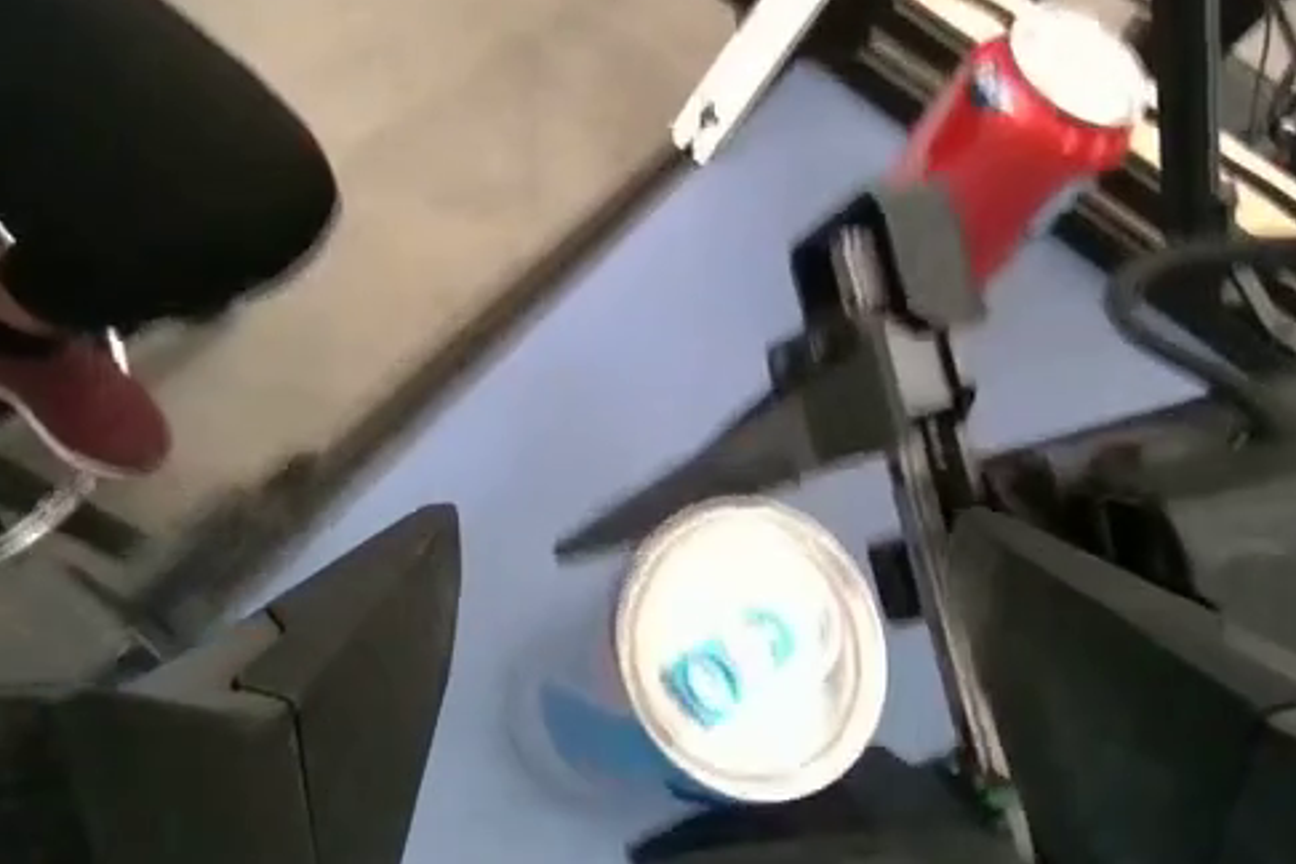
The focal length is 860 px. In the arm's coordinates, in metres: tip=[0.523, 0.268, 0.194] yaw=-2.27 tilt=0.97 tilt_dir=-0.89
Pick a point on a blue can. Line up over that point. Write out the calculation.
Blue can: pixel (702, 700)
Going straight down, the gripper lands at: (619, 660)
Offset right in the picture ≈ 0.015 m
Offset up in the picture ≈ -0.006 m
Picture right, in the arm's axes = (cos(yaw), sin(yaw)) = (cos(-2.27), sin(-2.27)) = (-0.644, -0.765)
Picture up, in the arm's axes = (-sin(yaw), cos(yaw)) = (0.765, -0.644)
Move = offset right × picture right + offset up × picture up = 0.015 × (-0.644, -0.765) + (-0.006) × (0.765, -0.644) = (-0.014, -0.008) m
Goal = tip + move = (0.523, 0.268) + (-0.014, -0.008) = (0.509, 0.260) m
Length of the move = √((-0.014)² + (-0.008)²) = 0.016 m
Lined up before moving (within 0.02 m)? 0.016 < 0.02, so yes
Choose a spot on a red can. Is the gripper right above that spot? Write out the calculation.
Red can: pixel (1022, 129)
Going straight down, the gripper lands at: (619, 660)
Offset right in the picture ≈ 0.141 m
Offset up in the picture ≈ 0.196 m
Picture right, in the arm's axes = (cos(yaw), sin(yaw)) = (cos(-2.27), sin(-2.27)) = (-0.644, -0.765)
Picture up, in the arm's axes = (-sin(yaw), cos(yaw)) = (0.765, -0.644)
Move = offset right × picture right + offset up × picture up = 0.141 × (-0.644, -0.765) + 0.196 × (0.765, -0.644) = (0.059, -0.234) m
Goal = tip + move = (0.523, 0.268) + (0.059, -0.234) = (0.582, 0.034) m
Length of the move = √(0.059² + (-0.234)²) = 0.241 m
Lined up (within 0.02 m)? 0.241 ≥ 0.02, so no
